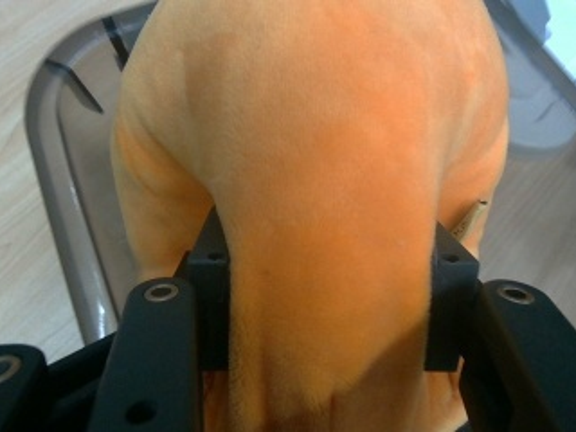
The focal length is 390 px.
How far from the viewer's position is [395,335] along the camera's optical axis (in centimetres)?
7.4

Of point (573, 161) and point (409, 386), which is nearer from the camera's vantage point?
point (409, 386)

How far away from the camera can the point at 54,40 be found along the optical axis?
0.928ft

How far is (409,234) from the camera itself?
2.88 inches

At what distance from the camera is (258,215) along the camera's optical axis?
7.4 cm

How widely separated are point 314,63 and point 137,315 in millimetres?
54

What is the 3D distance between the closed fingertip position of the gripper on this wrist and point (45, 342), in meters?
0.187

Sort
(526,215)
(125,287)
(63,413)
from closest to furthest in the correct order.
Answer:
(63,413), (125,287), (526,215)

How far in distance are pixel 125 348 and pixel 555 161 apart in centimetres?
29.8

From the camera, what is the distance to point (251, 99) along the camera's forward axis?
2.90 inches

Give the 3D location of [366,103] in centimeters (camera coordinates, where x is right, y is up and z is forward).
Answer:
(1.4, 2.1, 7.2)

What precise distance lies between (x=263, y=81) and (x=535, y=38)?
1.040 ft

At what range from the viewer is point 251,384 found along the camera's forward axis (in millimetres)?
75

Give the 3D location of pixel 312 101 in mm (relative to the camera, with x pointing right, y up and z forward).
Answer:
(4, 21, 71)

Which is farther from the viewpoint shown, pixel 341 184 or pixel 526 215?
pixel 526 215

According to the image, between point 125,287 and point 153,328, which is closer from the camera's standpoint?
point 153,328

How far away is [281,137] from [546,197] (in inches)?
9.87

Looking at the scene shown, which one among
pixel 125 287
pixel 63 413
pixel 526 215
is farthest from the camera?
pixel 526 215

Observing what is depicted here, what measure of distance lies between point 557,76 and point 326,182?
0.998ft

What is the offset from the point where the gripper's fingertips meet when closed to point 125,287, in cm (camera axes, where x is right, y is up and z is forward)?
(-10.3, -3.4, 11.3)

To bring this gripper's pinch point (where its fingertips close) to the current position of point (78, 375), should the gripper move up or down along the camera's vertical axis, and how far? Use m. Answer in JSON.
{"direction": "down", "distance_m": 0.019}

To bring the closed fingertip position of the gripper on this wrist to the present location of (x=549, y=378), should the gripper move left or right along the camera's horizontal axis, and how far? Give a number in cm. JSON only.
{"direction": "right", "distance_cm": 2.8}

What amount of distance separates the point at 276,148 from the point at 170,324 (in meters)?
0.036

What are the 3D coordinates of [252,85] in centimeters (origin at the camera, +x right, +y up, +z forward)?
(-0.7, 2.5, 7.4)

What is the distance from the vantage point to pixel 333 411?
2.87 inches

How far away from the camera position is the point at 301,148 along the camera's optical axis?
7.2cm

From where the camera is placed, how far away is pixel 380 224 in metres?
0.072
